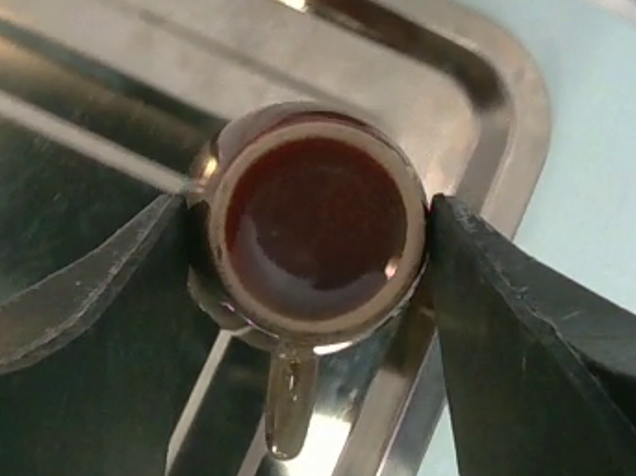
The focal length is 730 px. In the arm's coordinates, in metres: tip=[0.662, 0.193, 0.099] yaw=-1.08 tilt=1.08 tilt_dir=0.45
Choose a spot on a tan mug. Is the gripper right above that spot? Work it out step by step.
Tan mug: at (305, 200)
Where the gripper would land: (310, 212)
Error right in the picture ≈ -0.002 m
Error up in the picture ≈ 0.001 m
Picture right, in the arm's axes = (cos(yaw), sin(yaw)) = (cos(-1.08), sin(-1.08)) = (0.471, -0.882)
Picture up, in the arm's axes = (-sin(yaw), cos(yaw)) = (0.882, 0.471)
Move = error right × picture right + error up × picture up = -0.002 × (0.471, -0.882) + 0.001 × (0.882, 0.471) = (0.000, 0.002) m
New position = tip + move = (0.662, 0.193) + (0.000, 0.002) = (0.662, 0.195) m
Length of the move = √(0.000² + 0.002²) = 0.002 m
Lined up (within 0.02 m)? 0.002 < 0.02, so yes
